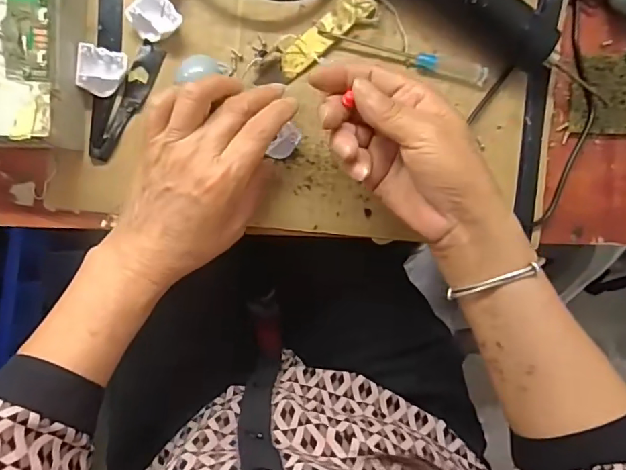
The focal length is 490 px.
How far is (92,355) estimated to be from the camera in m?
0.291

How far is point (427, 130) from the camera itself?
290mm

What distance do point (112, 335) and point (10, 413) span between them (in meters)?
0.067

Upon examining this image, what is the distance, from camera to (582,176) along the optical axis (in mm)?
394

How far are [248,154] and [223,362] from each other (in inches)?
10.84

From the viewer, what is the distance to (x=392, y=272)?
50.6cm

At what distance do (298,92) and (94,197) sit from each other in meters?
0.167

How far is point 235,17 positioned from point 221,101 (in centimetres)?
8.7

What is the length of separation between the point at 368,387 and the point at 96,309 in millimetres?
228

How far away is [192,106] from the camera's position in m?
0.298

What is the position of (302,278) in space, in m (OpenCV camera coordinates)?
(-0.012, 0.045, 0.513)

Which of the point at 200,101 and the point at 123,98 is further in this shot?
the point at 123,98

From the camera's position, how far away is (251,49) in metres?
0.363

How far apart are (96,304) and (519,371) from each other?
27.3 centimetres

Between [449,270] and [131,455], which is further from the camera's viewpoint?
[131,455]

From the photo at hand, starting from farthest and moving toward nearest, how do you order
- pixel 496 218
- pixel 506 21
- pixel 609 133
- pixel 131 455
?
1. pixel 131 455
2. pixel 609 133
3. pixel 506 21
4. pixel 496 218

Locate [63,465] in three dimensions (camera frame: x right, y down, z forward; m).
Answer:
(-0.150, 0.138, 0.285)

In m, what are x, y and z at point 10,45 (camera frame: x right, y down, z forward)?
(-0.183, -0.114, 0.296)

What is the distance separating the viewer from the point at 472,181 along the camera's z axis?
29.3cm

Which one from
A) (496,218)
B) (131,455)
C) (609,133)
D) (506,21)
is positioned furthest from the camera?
(131,455)

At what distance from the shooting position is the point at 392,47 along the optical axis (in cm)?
37.4

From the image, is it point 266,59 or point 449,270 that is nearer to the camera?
point 449,270

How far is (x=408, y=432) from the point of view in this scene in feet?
1.233
